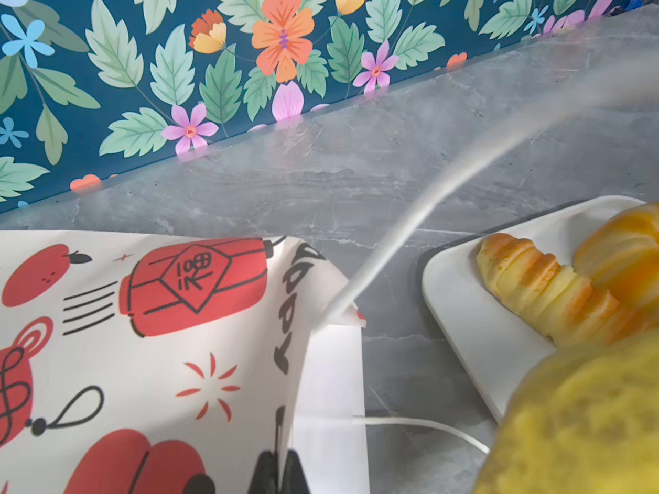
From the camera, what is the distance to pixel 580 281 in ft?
0.872

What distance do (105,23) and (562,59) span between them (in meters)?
0.533

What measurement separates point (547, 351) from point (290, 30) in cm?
36.6

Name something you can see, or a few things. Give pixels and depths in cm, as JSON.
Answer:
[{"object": "paper bag", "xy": [72, 360], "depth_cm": 15.3}]

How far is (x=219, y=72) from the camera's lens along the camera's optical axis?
37.5 cm

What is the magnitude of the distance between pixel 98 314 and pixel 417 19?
0.463m

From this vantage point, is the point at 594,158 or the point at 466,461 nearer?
the point at 466,461

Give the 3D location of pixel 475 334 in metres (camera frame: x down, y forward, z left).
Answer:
(0.061, 0.271, -0.105)

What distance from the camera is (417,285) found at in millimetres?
298

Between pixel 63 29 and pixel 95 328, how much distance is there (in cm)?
27.0

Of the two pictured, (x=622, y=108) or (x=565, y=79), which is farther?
(x=565, y=79)

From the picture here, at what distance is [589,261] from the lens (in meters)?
0.295

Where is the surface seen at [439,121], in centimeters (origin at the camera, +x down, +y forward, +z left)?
(-13.2, 42.7, -12.0)

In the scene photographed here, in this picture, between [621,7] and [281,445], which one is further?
[621,7]

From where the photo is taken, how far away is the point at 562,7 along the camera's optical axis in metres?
0.563

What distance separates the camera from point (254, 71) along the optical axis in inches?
15.46

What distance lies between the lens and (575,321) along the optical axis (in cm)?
25.5

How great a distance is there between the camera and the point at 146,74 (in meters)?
0.339
